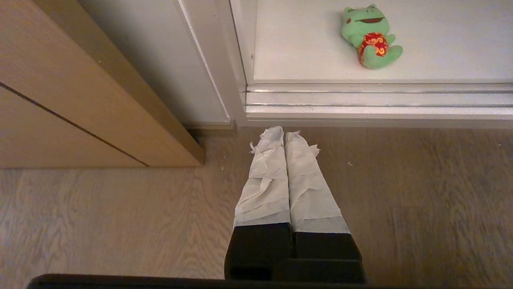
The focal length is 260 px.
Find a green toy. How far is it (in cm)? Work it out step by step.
Position in the image: (366, 27)
Opposite edges: (352, 44), (388, 24)
Apparent size = √((388 − 352)² + (44 − 24)²) = 41 px
Physical size ≈ 10.8 cm
Distance from the camera = focal length × physical size ÷ apparent size = 260 × 10.8 ÷ 41 = 68.5 cm
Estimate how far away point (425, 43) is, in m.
0.718
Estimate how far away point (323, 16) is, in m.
0.774
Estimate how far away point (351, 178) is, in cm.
69.2
